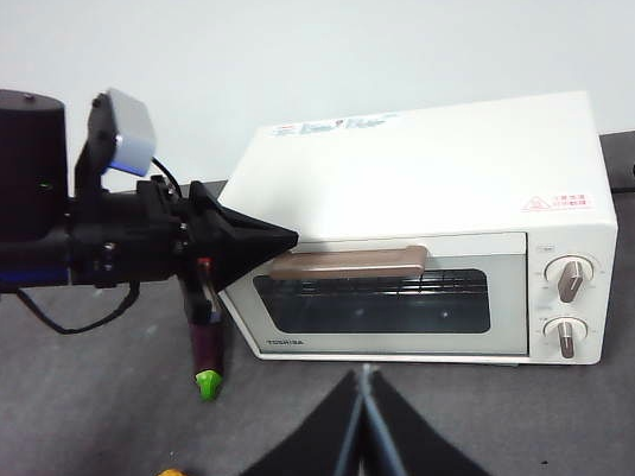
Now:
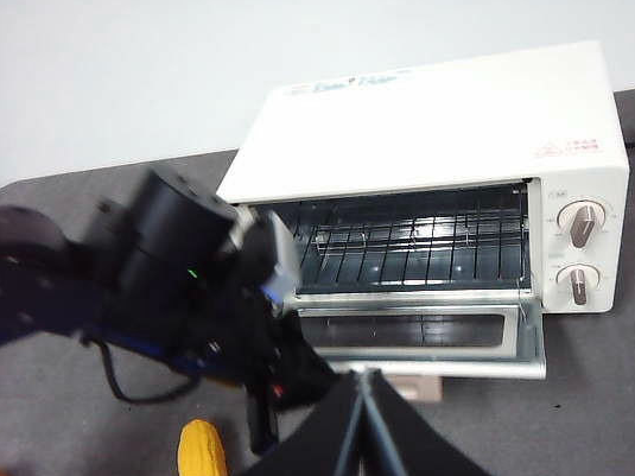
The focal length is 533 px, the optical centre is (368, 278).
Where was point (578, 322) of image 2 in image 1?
[565, 373]
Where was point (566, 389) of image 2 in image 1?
[554, 445]
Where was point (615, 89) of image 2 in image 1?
[601, 133]
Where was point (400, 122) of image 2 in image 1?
[387, 168]
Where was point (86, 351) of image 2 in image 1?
[58, 390]
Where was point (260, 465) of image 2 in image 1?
on the gripper
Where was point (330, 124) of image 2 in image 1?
[316, 167]
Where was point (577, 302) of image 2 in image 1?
[565, 354]
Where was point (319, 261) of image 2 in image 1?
[302, 302]
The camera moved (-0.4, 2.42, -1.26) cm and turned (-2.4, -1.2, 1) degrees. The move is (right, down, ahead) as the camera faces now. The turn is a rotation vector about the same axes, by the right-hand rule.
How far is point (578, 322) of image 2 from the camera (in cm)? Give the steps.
Match in image 1: (565, 373)
Lens distortion: small
With the camera's turn undone = (565, 373) rotated by (2.4, 1.2, -1) degrees = (578, 347)
Shift in y = 347 - 322 = 25 px
Pixels from centre = 347 - 278 = 69 px
Depth = (focal length * move down - pixels from centre * move ahead) / shift = (533 * 2.42 - 69 * (-1.26)) / 25 = (1289.86 - (-86.94)) / 25 = 1376.8 / 25 = 55.1 cm
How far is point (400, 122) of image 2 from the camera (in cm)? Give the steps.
Match in image 1: (387, 168)
Lens distortion: small
With the camera's turn undone = (387, 168) rotated by (2.4, 1.2, -1) degrees = (396, 144)
Shift in y = 144 - 122 = 22 px
Pixels from centre = 144 - 278 = -134 px
Depth = (focal length * move down - pixels from centre * move ahead) / shift = (533 * 2.42 - (-134) * (-1.26)) / 22 = (1289.86 - 168.84) / 22 = 1121.02 / 22 = 51.0 cm
